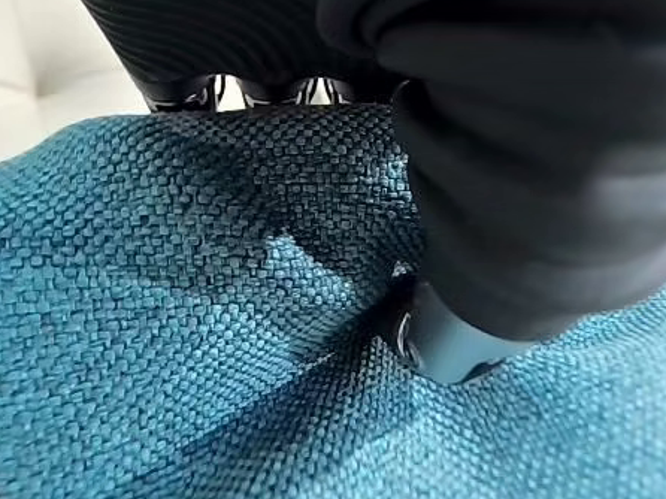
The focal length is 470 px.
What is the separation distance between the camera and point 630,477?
0.091m

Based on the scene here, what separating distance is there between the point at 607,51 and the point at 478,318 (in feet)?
0.138

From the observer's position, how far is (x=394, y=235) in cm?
8.7

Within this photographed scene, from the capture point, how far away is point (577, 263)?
0.059 metres

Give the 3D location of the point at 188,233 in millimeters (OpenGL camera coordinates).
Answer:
(-25, 3, -81)

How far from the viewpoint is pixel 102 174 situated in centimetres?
8.2

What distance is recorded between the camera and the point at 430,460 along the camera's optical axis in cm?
8.7

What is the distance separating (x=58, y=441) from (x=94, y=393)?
0.011 meters

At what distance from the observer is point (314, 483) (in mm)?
81

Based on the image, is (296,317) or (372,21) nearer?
(372,21)

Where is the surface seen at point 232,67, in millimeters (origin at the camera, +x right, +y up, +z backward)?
(-18, 32, -86)

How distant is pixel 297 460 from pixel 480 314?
4.2cm

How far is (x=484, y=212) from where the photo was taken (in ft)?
0.199

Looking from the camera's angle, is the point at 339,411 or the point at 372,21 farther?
the point at 339,411

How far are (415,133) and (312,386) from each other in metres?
0.050

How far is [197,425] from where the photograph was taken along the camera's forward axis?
84 mm

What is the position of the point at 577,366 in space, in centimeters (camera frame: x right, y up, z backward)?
(5.2, -2.5, -9.6)

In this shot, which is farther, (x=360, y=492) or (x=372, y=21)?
(x=360, y=492)

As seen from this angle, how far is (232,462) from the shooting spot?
0.082 metres

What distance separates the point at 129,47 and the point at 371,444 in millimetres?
83

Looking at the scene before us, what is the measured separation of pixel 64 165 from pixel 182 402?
4.5 centimetres
